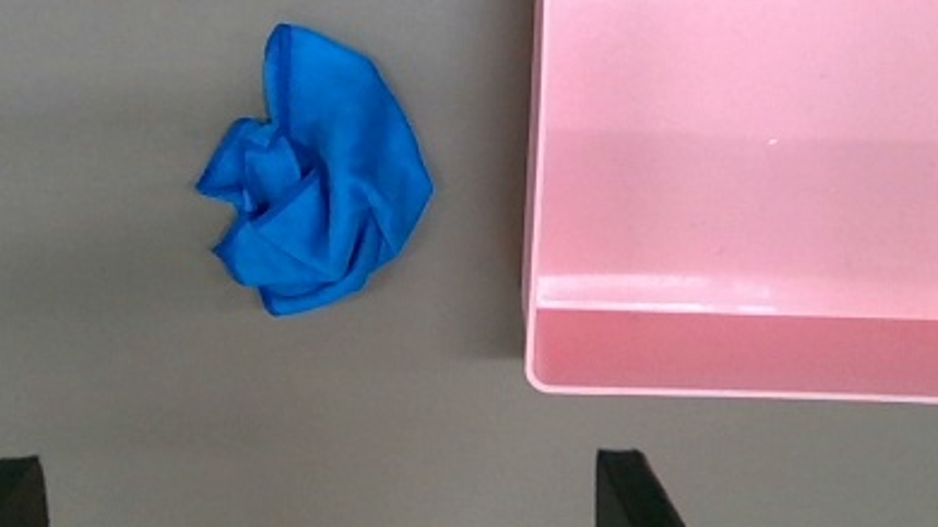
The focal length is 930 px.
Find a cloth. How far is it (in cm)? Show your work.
Location: (325, 181)
Opposite edges: (260, 297), (374, 68)
Size in pixels = √((374 − 260)² + (297 − 68)²) = 256 px
True size ≈ 15.9 cm
Depth = focal length × true size / size in pixels = 930 × 15.9 / 256 = 57.8 cm
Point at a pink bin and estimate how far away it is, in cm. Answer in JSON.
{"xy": [845, 174], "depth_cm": 58.0}
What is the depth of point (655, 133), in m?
0.579
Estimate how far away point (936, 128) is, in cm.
57.4
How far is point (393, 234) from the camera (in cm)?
57.3
